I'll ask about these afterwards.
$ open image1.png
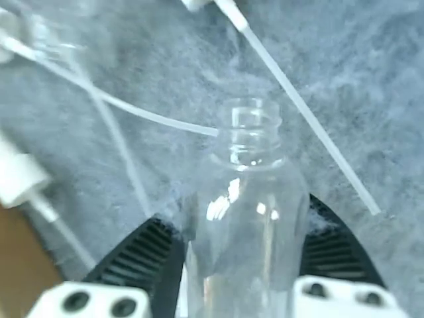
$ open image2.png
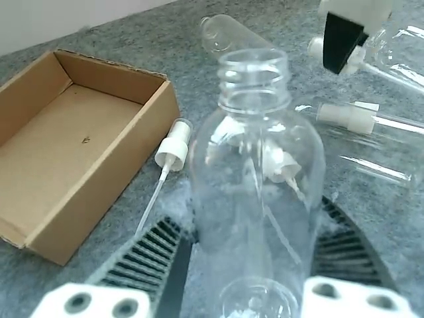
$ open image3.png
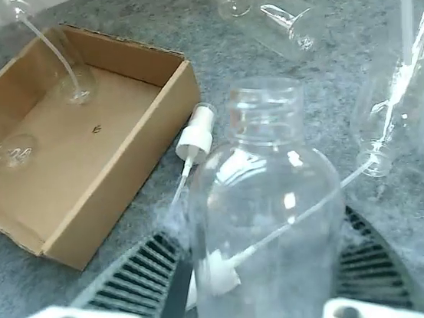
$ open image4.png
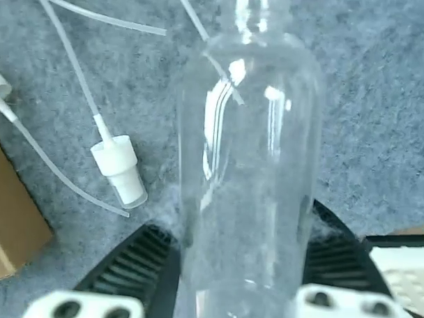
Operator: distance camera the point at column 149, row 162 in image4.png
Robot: 0.195 metres
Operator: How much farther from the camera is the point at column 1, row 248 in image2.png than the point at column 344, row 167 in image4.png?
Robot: 0.040 metres
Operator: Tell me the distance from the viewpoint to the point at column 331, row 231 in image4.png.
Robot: 0.101 metres
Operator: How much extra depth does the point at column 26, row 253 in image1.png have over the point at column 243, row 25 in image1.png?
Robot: 0.048 metres
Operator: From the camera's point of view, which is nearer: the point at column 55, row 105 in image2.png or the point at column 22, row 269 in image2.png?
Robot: The point at column 22, row 269 in image2.png
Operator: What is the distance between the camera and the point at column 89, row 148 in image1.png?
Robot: 0.147 metres
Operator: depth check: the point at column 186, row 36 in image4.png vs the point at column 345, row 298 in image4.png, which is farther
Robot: The point at column 186, row 36 in image4.png
